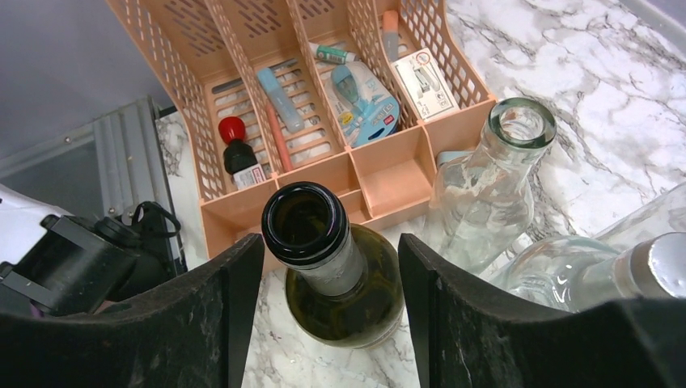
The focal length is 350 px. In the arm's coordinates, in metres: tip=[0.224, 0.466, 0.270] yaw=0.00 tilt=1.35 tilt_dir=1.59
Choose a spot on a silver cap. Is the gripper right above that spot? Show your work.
Silver cap: pixel (658, 255)
Spot straight below the gripper: (332, 240)
Offset right in the picture: about 0.138 m
Offset up in the picture: about -0.007 m
Picture right, in the arm's axes = (cos(yaw), sin(yaw)) = (cos(0.00), sin(0.00)) = (1.000, 0.000)
Picture up, in the arm's axes = (-sin(yaw), cos(yaw)) = (0.000, 1.000)
Move = offset right * picture right + offset up * picture up = 0.138 * (1.000, 0.000) + (-0.007) * (0.000, 1.000) = (0.138, -0.007) m
Goal = tip + move = (0.224, 0.466) + (0.138, -0.007) = (0.362, 0.459) m
Distance to move = sqrt(0.138^2 + (-0.007)^2) = 0.138 m
Lined up (within 0.02 m)? 0.138 >= 0.02, so no
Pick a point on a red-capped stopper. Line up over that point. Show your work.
Red-capped stopper: pixel (232, 125)
Spot straight below the gripper: (332, 240)
Offset right in the picture: about -0.163 m
Offset up in the picture: about 0.239 m
Picture right, in the arm's axes = (cos(yaw), sin(yaw)) = (cos(0.00), sin(0.00)) = (1.000, 0.000)
Picture up, in the arm's axes = (-sin(yaw), cos(yaw)) = (0.000, 1.000)
Move = offset right * picture right + offset up * picture up = -0.163 * (1.000, 0.000) + 0.239 * (0.000, 1.000) = (-0.163, 0.239) m
Goal = tip + move = (0.224, 0.466) + (-0.163, 0.239) = (0.061, 0.705) m
Distance to move = sqrt((-0.163)^2 + 0.239^2) = 0.289 m
Already lined up (within 0.02 m)? 0.289 >= 0.02, so no
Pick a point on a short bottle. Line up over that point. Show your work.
Short bottle: pixel (241, 166)
Spot straight below the gripper: (332, 240)
Offset right in the picture: about -0.146 m
Offset up in the picture: about 0.180 m
Picture right, in the arm's axes = (cos(yaw), sin(yaw)) = (cos(0.00), sin(0.00)) = (1.000, 0.000)
Picture up, in the arm's axes = (-sin(yaw), cos(yaw)) = (0.000, 1.000)
Move = offset right * picture right + offset up * picture up = -0.146 * (1.000, 0.000) + 0.180 * (0.000, 1.000) = (-0.146, 0.180) m
Goal = tip + move = (0.224, 0.466) + (-0.146, 0.180) = (0.078, 0.646) m
Distance to move = sqrt((-0.146)^2 + 0.180^2) = 0.232 m
Already lined up (within 0.02 m)? 0.232 >= 0.02, so no
